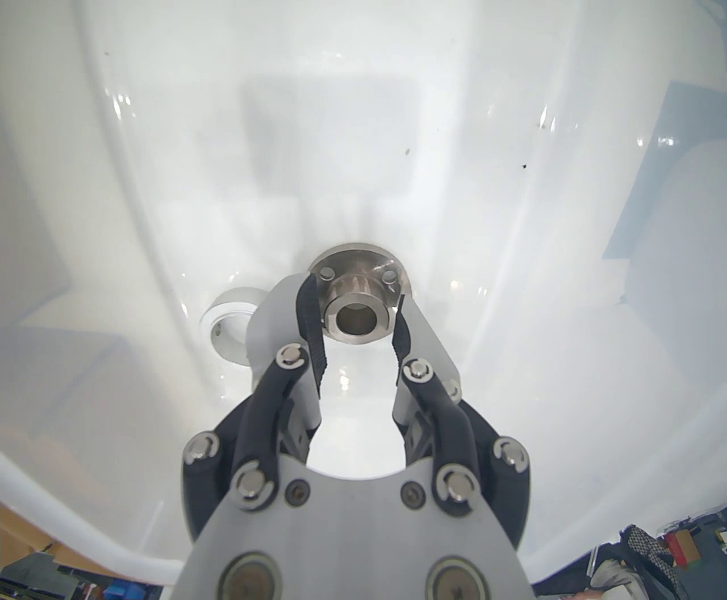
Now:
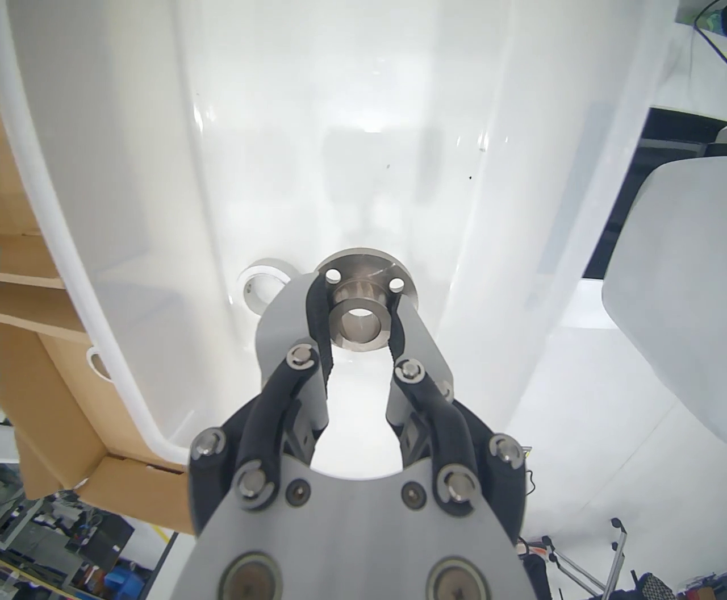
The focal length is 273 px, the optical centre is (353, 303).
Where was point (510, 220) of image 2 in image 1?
[567, 221]
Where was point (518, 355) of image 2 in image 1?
[555, 376]
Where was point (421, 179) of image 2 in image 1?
[453, 171]
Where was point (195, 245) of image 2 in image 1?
[134, 277]
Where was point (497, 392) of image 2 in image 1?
[527, 414]
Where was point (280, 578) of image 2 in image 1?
on the gripper
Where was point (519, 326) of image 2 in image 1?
[560, 346]
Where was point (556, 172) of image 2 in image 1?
[627, 159]
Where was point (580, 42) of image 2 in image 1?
out of view
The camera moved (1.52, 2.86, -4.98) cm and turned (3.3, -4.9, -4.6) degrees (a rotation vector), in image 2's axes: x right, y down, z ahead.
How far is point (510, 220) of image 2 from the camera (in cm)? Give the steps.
Same point in image 1: (567, 221)
Lens distortion: too large to triangulate
Depth by eye ≈ 16.5 cm
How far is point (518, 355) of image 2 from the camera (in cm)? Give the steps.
Same point in image 1: (555, 376)
Lens distortion: small
Corrected for the turn = (555, 376) rotated by (-3.3, 4.9, 4.6) degrees = (590, 418)
Shift in x = 590 - 518 = 72 px
Pixels from centre = 590 - 353 = 237 px
Depth = (focal length × move right - pixels from centre × move ahead) / shift = (273 × 1.52 - 237 × (-4.98)) / 72 = (414.96 - (-1180.26)) / 72 = 1595.22 / 72 = 22.2 cm
